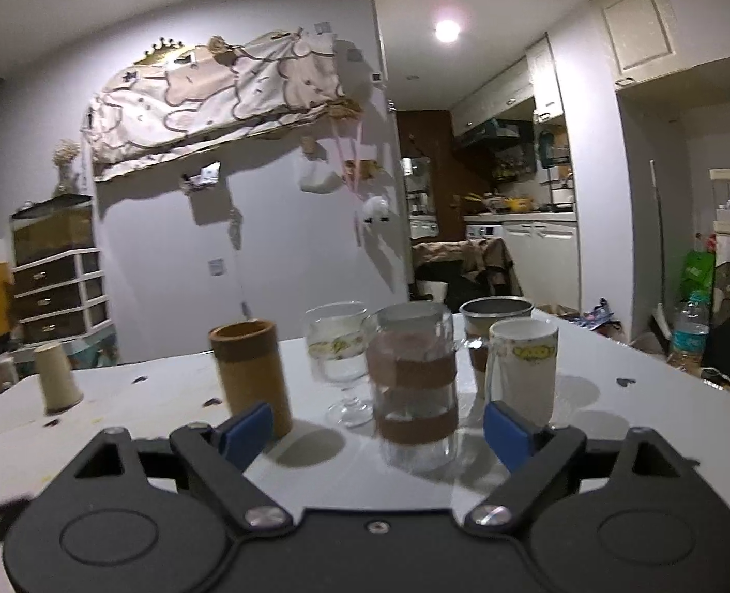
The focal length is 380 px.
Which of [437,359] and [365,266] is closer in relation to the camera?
[437,359]

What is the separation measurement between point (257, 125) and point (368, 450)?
44.17 inches

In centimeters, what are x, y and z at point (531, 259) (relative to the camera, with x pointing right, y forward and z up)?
(104.8, 226.4, 23.9)

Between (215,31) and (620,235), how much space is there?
1.851m

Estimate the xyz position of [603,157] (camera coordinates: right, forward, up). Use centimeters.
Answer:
(107.6, 143.3, 64.7)

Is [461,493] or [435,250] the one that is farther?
[435,250]

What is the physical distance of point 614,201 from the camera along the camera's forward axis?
4.672 feet

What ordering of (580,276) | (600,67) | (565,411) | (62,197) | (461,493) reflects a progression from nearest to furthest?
(461,493), (565,411), (62,197), (600,67), (580,276)

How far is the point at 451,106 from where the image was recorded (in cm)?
307.1

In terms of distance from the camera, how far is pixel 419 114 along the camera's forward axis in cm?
319.7

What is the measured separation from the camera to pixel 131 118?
1.064 m

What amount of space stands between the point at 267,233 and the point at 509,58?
190.3cm

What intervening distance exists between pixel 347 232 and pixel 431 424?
1.034 m

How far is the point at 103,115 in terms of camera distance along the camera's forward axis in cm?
103.3

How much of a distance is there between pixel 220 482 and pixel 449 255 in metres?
1.380

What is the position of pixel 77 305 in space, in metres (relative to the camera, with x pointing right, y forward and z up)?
(-0.923, 0.983, -0.018)

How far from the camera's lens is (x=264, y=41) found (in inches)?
43.41

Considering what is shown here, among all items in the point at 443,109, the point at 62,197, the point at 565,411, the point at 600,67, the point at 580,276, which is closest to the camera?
the point at 565,411

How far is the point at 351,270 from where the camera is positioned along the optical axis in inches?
50.72

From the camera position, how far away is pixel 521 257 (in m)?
2.385

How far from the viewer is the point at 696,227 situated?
134.9 centimetres

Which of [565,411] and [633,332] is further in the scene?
[633,332]

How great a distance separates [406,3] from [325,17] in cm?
53.8
